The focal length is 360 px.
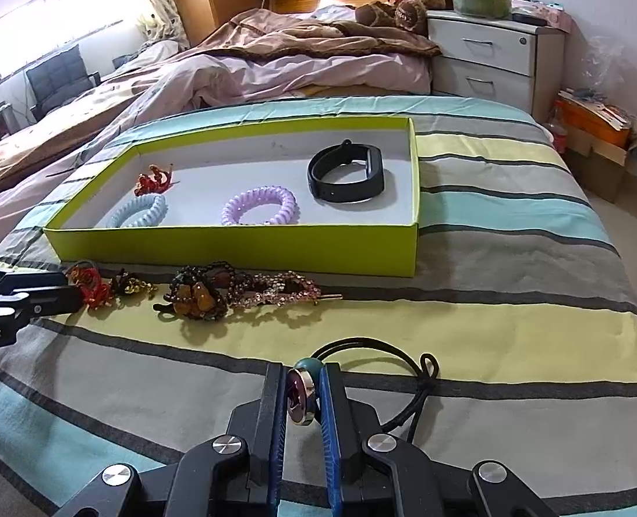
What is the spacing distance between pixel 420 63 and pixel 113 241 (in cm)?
118.5

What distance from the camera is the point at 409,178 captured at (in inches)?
10.12

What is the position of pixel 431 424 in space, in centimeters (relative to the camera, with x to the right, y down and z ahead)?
(4.5, 6.4, 12.5)

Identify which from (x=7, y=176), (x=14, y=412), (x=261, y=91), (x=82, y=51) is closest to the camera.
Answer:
(x=14, y=412)

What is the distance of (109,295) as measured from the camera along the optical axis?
20.4 cm

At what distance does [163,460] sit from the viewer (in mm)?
123

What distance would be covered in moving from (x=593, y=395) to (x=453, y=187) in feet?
0.56

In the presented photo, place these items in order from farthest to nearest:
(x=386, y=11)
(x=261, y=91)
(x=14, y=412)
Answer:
(x=386, y=11) > (x=261, y=91) > (x=14, y=412)

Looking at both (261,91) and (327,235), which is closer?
(327,235)

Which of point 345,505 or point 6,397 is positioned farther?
point 6,397

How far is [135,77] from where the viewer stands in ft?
5.37

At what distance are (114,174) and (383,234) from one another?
0.28 metres

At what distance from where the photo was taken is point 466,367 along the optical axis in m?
0.14

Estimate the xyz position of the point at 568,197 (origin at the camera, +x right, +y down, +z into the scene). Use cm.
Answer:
(18.8, -4.9, 22.0)

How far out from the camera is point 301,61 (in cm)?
93.8

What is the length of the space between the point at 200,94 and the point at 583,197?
0.81 metres

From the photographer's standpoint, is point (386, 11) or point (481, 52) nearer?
point (481, 52)

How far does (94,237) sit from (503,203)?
11.17 inches

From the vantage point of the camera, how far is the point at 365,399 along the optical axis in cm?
13.8

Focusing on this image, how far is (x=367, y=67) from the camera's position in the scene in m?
0.96

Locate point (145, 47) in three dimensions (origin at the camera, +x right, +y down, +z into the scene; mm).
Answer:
(-1323, -1702, 2238)

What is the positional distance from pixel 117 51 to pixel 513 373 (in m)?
3.18

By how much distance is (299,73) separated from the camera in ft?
2.99
